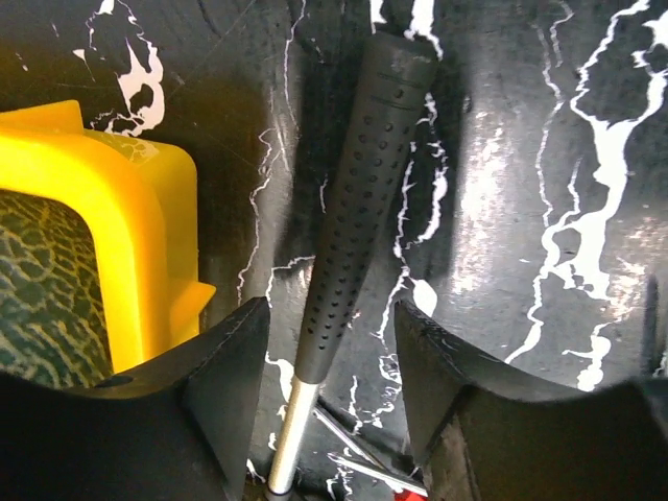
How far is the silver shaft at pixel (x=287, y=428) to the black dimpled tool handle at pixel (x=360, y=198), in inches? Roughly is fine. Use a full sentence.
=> The distance of the silver shaft at pixel (x=287, y=428) from the black dimpled tool handle at pixel (x=360, y=198) is about 5 inches.
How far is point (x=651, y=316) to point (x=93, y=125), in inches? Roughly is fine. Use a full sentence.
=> The distance of point (x=651, y=316) from point (x=93, y=125) is about 8 inches.
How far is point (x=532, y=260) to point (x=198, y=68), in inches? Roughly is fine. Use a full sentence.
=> The distance of point (x=532, y=260) from point (x=198, y=68) is about 5 inches.
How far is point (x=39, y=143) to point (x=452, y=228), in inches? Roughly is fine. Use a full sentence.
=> The distance of point (x=39, y=143) from point (x=452, y=228) is about 5 inches.
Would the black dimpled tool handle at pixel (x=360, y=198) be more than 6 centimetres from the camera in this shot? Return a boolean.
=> True
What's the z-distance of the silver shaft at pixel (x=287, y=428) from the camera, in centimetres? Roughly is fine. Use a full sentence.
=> From the lens, the silver shaft at pixel (x=287, y=428) is about 19 centimetres away.
